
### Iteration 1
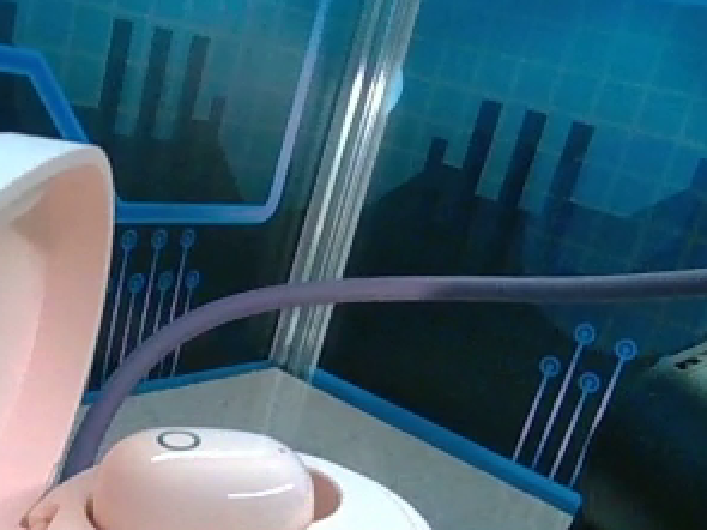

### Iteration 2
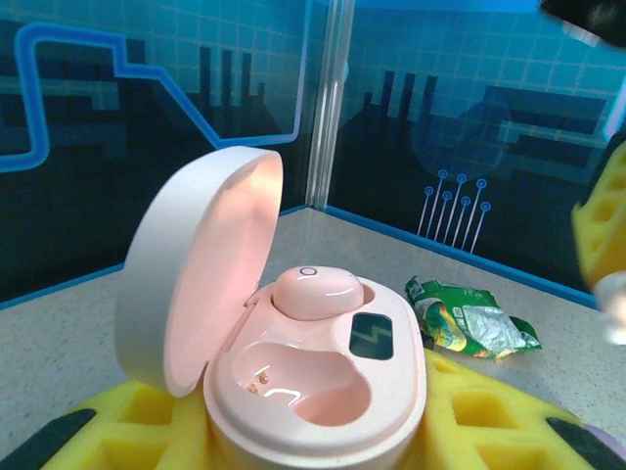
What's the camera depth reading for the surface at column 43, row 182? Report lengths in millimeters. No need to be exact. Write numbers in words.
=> Four hundred forty-seven millimetres
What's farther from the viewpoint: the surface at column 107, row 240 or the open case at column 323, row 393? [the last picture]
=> The surface at column 107, row 240
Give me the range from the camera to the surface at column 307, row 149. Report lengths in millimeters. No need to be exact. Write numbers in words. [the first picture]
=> Nine hundred thirty-six millimetres
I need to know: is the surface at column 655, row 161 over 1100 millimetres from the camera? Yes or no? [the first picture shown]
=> No
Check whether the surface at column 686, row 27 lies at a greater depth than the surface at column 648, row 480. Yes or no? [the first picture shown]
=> Yes
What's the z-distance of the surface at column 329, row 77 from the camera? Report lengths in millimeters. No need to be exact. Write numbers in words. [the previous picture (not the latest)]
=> Nine hundred twenty-seven millimetres
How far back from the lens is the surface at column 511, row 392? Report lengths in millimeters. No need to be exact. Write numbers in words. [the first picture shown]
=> Eight hundred ninety-eight millimetres
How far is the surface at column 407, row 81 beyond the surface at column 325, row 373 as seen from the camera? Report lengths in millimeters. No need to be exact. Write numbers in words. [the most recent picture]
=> Six hundred sixty millimetres
